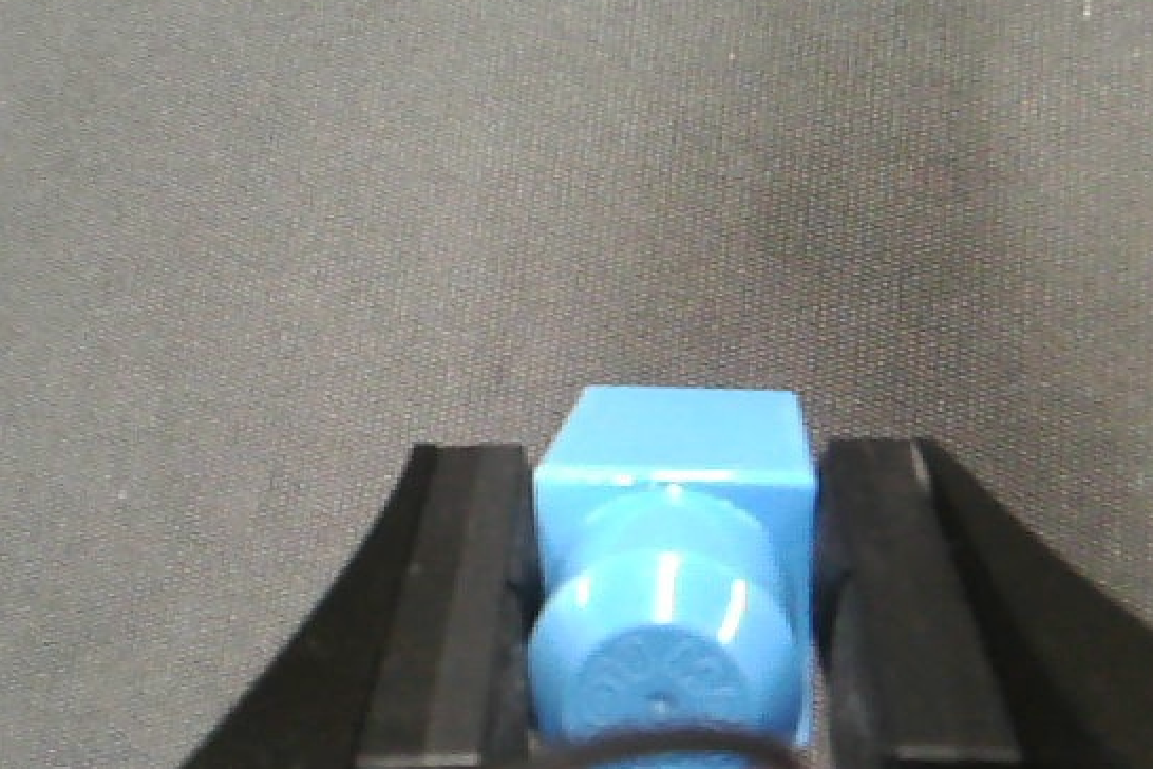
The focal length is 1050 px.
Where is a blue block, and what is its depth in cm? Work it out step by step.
Position in the image: (674, 493)
Endpoints: (541, 562), (809, 569)
Size in pixels = sqrt((809 - 541)**2 + (569 - 562)**2) = 268 px
Real size ~ 2.5 cm
Distance = focal length * real size / size in pixels = 1050 * 2.5 / 268 = 9.8 cm
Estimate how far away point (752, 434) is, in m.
0.108
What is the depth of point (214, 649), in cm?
26.0
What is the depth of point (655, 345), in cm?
26.3
